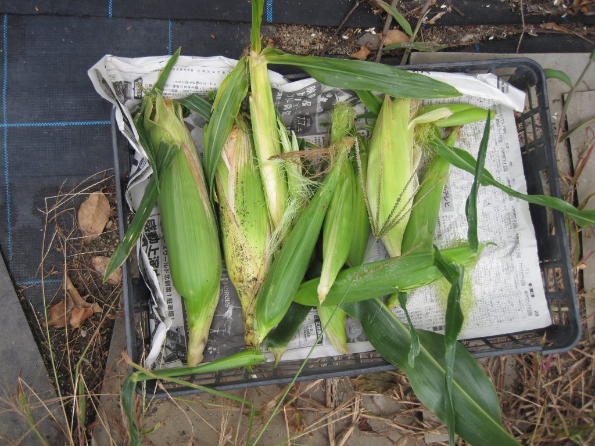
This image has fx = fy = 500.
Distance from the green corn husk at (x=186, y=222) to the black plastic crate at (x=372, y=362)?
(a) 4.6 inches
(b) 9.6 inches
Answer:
b
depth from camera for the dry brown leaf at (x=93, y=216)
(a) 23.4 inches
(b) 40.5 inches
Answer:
a
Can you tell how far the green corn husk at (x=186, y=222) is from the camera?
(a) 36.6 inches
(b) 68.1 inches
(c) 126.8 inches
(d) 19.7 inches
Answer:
d
